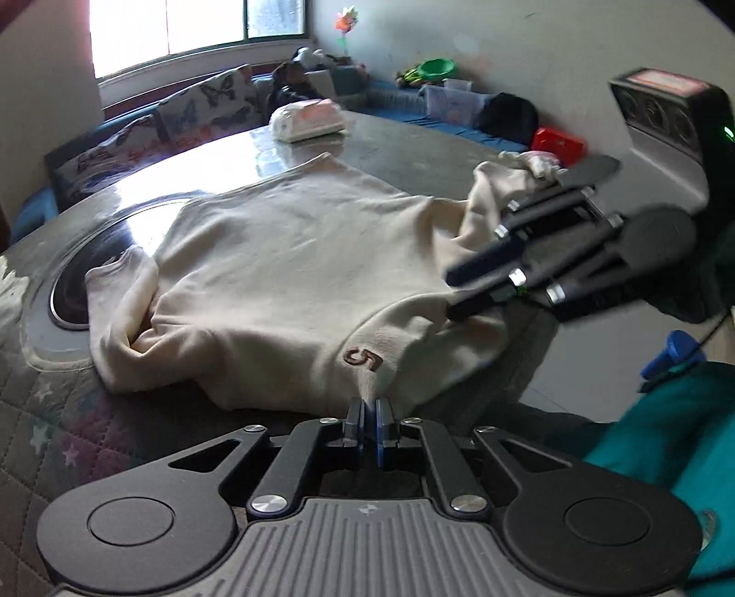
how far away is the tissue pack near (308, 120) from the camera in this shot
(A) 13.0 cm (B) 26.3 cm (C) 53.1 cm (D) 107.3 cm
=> C
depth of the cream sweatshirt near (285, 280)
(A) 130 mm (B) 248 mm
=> B
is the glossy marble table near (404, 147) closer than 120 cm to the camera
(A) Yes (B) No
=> A
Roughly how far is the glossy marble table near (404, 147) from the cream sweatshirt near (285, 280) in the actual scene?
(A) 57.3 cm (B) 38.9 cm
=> B
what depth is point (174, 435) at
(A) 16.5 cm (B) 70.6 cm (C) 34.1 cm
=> A
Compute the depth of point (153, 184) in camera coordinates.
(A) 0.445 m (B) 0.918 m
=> A
